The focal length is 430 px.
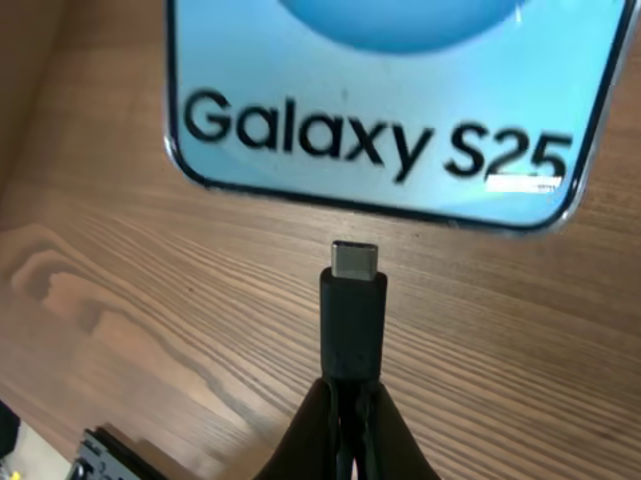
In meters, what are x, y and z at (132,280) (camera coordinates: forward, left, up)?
(0.522, 0.218, -0.048)

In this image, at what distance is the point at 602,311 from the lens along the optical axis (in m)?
0.277

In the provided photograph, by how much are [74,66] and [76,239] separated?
11.50 inches

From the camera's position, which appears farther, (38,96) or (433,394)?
(38,96)

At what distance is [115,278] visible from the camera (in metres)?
0.539

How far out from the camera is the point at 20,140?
0.730 metres

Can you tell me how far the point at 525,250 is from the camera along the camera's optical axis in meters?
0.310

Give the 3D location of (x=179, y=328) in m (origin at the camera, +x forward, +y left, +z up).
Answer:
(0.470, 0.148, -0.094)

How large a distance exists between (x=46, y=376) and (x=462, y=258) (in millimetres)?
541

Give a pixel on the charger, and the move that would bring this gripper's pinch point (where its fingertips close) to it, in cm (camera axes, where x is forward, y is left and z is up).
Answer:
[354, 320], offset (-1.1, 0.0, 1.9)

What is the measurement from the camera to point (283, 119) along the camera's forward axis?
7.1 centimetres

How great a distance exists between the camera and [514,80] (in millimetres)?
61

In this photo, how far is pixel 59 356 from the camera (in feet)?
1.857

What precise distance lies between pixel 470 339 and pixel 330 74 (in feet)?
0.957

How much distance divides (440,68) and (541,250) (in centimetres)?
28.2

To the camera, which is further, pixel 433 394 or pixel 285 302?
pixel 285 302

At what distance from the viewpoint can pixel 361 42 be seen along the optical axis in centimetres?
6.5

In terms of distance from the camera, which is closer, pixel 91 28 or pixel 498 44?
pixel 498 44
